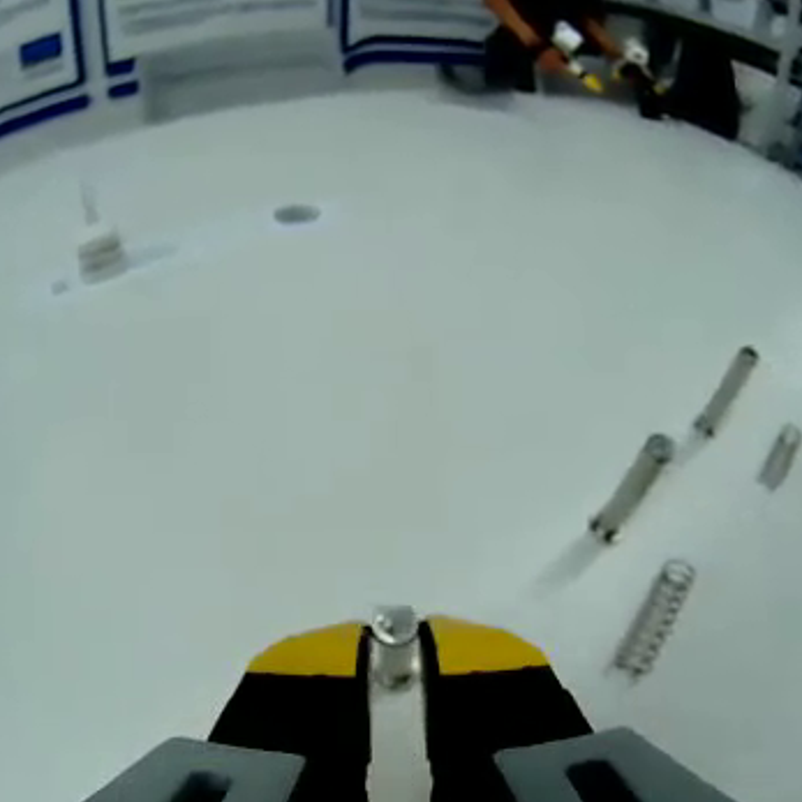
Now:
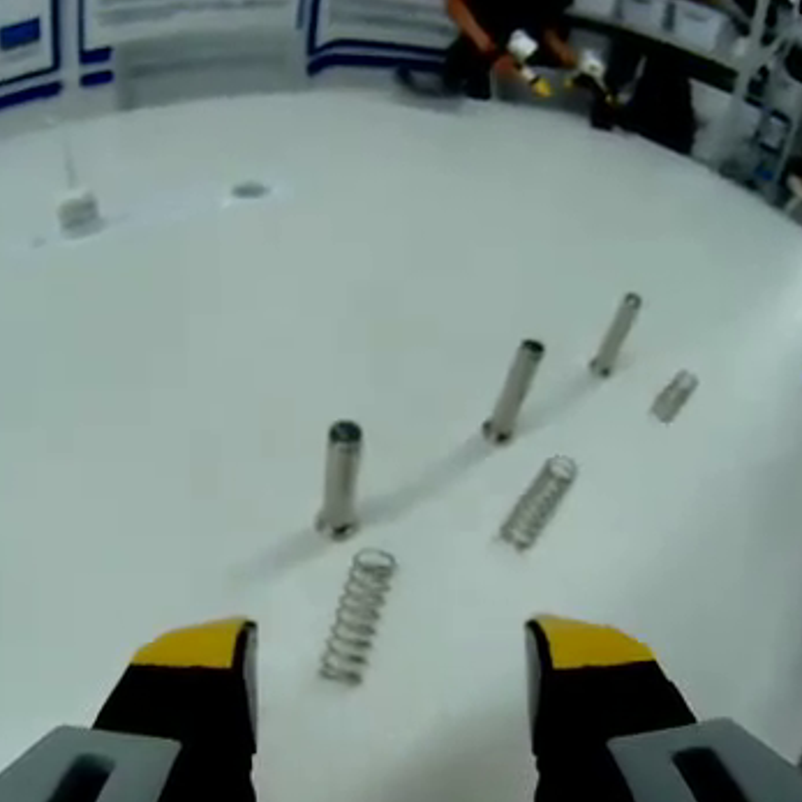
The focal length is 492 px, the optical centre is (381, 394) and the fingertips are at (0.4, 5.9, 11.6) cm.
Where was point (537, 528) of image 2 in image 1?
[653, 650]
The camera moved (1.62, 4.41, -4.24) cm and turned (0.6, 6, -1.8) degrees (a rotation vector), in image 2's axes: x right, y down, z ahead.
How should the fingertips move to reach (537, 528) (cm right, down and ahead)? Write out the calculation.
In image 1: (653, 650)
Lens distortion: too large to triangulate
Depth by eye ≈ 20.1 cm
Right of the camera ≈ 6.8 cm
Down from the camera ≈ 5.8 cm
Offset = (right, down, depth) - fingertips = (6.8, 5.8, 20.1) - (0.4, 5.9, 11.6) = (6.4, -0.1, 8.5) cm
Between the fingers? no
